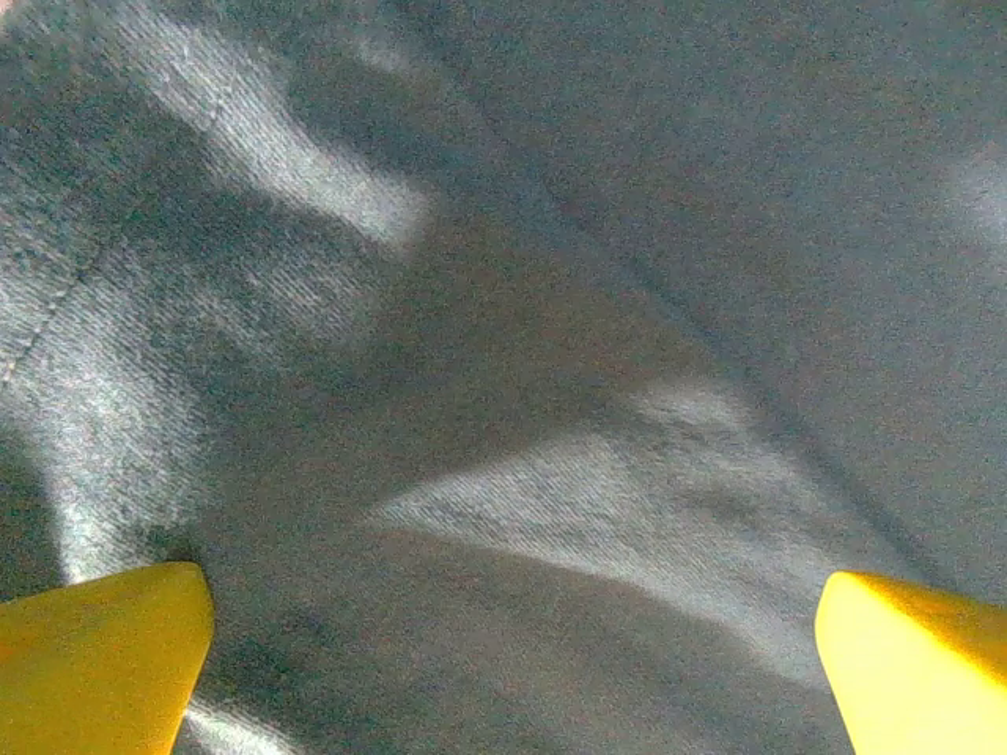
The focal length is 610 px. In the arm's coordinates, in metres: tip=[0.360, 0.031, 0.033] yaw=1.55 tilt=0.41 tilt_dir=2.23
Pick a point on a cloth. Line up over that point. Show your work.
Cloth: pixel (362, 268)
Spot straight below the gripper: (472, 534)
Error right in the picture ≈ -0.017 m
Error up in the picture ≈ 0.050 m
Picture right, in the arm's axes = (cos(yaw), sin(yaw)) = (cos(1.55), sin(1.55)) = (0.021, 1.000)
Picture up, in the arm's axes = (-sin(yaw), cos(yaw)) = (-1.000, 0.021)
Move = error right · picture right + error up · picture up = -0.017 · (0.021, 1.000) + 0.050 · (-1.000, 0.021) = (-0.050, -0.016) m
Target = tip + move = (0.360, 0.031) + (-0.050, -0.016) = (0.310, 0.015) m
Length of the move = √((-0.050)² + (-0.016)²) = 0.052 m
Already lined up (within 0.02 m)? 0.052 ≥ 0.02, so no
